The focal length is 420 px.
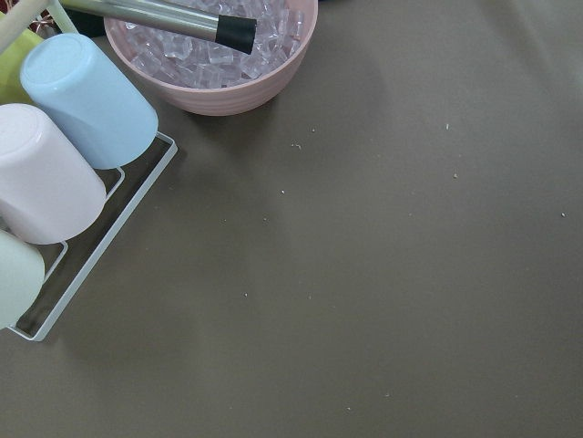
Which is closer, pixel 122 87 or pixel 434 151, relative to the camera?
pixel 122 87

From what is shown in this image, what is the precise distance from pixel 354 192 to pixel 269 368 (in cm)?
18.8

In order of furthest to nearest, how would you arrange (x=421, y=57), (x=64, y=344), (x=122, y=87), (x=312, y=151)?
(x=421, y=57) > (x=312, y=151) > (x=64, y=344) > (x=122, y=87)

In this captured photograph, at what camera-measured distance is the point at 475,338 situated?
38.5cm

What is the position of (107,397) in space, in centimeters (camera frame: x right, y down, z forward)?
(-15.8, 15.0, 36.2)

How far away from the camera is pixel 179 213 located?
421mm

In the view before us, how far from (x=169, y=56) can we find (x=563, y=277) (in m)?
0.438

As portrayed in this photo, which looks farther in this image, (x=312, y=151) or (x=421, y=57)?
(x=421, y=57)

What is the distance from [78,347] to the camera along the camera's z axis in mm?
375

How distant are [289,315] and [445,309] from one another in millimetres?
146

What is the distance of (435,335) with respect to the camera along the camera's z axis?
0.386 m

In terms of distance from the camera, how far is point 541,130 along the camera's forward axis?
0.462m

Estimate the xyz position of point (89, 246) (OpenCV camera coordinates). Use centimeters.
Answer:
(-19.3, 2.4, 40.4)

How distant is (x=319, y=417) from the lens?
0.360m

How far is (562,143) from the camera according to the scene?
1.499 ft

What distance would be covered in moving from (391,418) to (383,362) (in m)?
0.045

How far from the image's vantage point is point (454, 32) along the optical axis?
1.663 ft

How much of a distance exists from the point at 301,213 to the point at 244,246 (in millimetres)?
65

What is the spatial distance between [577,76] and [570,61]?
2.1 cm

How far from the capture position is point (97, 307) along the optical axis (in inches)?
15.25

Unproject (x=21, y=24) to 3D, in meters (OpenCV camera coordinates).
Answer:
(-0.189, -0.138, 0.295)

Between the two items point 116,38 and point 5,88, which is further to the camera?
point 116,38

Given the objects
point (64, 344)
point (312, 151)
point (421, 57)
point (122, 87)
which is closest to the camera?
point (122, 87)
